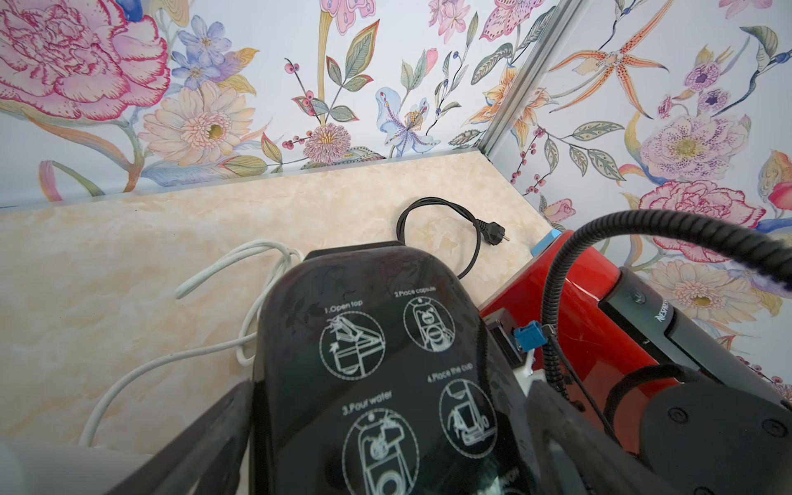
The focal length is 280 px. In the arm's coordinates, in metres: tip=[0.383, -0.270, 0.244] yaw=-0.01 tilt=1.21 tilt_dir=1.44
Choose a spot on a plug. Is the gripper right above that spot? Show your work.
Plug: at (493, 231)
Going straight down, the gripper lands at: (392, 398)
Gap right in the image ≈ 0.252 m
Gap up in the image ≈ 0.318 m
Image right, in the arm's axes = (cos(yaw), sin(yaw)) = (cos(-0.01), sin(-0.01)) = (1.000, -0.010)
Image up, in the arm's axes = (-sin(yaw), cos(yaw)) = (0.010, 1.000)
Move = gap right × image right + gap up × image up = 0.252 × (1.000, -0.010) + 0.318 × (0.010, 1.000) = (0.255, 0.315) m
Goal = tip + move = (0.383, -0.270) + (0.255, 0.315) = (0.638, 0.045) m
Distance to move = √(0.255² + 0.315²) = 0.405 m
Lined up (within 0.02 m)? 0.405 ≥ 0.02, so no
